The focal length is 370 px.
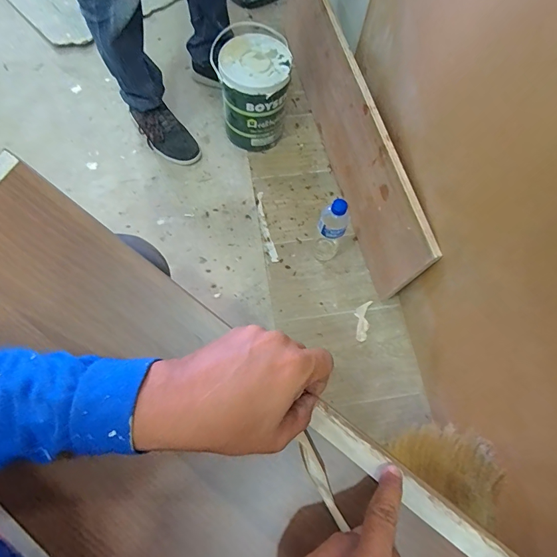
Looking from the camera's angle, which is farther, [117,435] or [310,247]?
[310,247]

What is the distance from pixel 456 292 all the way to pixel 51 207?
0.599 meters

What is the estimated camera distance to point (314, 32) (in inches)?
38.22

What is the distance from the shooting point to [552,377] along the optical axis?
0.462 m

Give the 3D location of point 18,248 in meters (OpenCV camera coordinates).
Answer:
(-0.268, -0.031, 0.381)

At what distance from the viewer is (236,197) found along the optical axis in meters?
0.968

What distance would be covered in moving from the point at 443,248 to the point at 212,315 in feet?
1.561

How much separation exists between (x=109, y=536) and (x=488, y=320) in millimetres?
540

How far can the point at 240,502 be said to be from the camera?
318mm

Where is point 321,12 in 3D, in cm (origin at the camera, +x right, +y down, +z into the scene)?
(10.5, -65.3, 91.1)

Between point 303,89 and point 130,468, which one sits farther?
point 303,89

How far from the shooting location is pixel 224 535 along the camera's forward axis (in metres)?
0.312

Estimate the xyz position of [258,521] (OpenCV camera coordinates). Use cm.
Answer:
(-1.7, 20.5, 31.3)

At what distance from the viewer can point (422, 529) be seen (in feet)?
1.004

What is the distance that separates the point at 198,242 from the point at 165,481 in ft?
2.142

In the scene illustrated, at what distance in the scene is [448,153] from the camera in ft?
2.106

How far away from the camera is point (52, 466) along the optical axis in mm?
321

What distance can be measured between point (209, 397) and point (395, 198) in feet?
2.091

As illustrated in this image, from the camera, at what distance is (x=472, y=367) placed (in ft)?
2.069

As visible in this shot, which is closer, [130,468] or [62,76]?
[130,468]

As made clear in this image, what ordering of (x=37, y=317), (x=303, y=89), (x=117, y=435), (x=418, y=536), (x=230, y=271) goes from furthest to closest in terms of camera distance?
(x=303, y=89), (x=230, y=271), (x=37, y=317), (x=418, y=536), (x=117, y=435)

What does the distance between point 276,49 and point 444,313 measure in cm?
69.9

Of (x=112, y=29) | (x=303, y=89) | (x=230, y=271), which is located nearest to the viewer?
(x=112, y=29)
